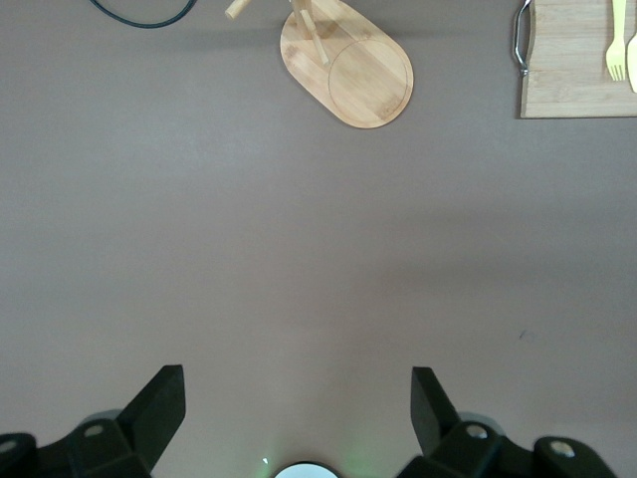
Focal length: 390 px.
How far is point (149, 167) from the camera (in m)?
0.625
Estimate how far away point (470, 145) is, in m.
0.607
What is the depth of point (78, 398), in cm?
70.6
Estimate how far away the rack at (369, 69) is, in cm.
56.4
